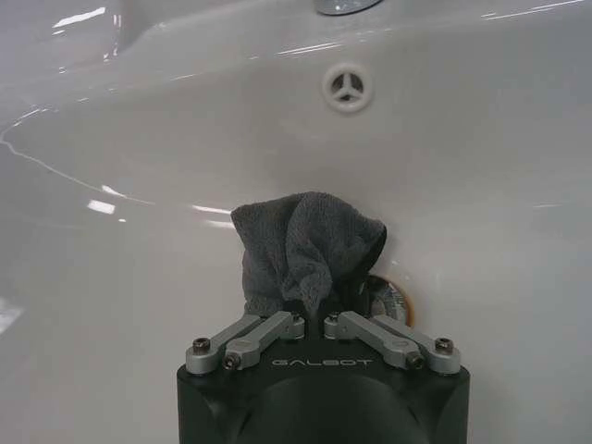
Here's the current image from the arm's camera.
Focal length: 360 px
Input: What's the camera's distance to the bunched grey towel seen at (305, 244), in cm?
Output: 19.0cm.
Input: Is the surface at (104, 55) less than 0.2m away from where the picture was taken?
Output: No.
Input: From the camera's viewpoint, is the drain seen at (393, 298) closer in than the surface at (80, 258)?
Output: Yes.
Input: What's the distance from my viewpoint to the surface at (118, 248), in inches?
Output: 11.2in.
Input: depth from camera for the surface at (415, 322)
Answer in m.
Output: 0.209m.
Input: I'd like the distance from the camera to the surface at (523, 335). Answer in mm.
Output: 188mm.
